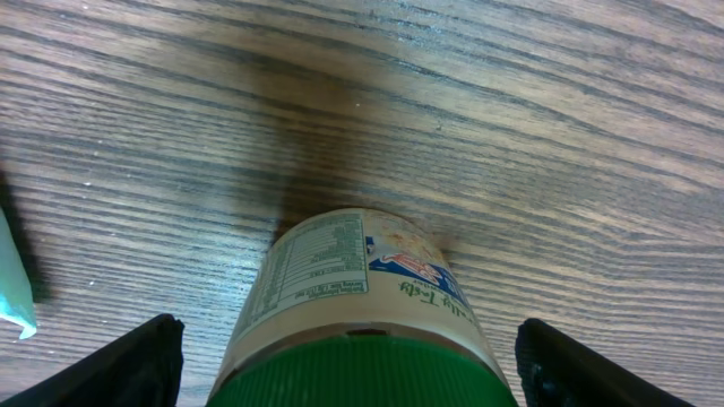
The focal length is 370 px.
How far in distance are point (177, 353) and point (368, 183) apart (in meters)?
0.071

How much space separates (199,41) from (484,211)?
102 millimetres

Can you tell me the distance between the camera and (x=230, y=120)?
0.109 m

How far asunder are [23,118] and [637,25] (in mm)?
180

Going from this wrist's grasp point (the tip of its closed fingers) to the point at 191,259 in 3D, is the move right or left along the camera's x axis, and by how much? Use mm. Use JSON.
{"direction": "left", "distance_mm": 57}

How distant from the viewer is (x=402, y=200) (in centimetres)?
12.1

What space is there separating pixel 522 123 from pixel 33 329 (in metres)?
0.171

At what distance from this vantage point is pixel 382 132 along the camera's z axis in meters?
0.113

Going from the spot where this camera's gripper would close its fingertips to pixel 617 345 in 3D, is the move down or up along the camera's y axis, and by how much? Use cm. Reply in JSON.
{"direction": "down", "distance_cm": 2.4}

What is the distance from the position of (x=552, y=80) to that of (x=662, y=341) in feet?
0.396

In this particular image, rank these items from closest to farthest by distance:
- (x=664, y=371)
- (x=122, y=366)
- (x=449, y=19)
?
(x=122, y=366) → (x=449, y=19) → (x=664, y=371)

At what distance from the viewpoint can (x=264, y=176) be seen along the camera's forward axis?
11.6 centimetres

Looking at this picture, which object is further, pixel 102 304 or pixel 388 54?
pixel 102 304

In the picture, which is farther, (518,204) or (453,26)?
(518,204)

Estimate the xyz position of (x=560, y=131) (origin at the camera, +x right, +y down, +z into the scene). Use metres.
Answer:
(0.063, -0.022, 0.115)

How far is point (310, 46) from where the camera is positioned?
0.103 m

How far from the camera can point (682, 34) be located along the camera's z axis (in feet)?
0.348

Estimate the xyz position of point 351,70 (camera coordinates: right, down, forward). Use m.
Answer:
(-0.002, -0.038, 0.106)

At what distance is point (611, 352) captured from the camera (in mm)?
149

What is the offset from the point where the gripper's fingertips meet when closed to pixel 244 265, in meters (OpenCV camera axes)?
(-0.039, -0.013, 0.032)

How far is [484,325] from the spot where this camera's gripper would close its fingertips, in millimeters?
68

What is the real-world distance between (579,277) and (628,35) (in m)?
0.082

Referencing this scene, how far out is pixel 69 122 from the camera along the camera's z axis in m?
0.107

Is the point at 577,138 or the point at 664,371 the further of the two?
the point at 664,371

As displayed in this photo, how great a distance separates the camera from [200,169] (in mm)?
114

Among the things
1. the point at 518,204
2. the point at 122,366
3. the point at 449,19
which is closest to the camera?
the point at 122,366

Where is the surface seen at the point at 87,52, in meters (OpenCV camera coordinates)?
(-0.075, -0.042, 0.101)
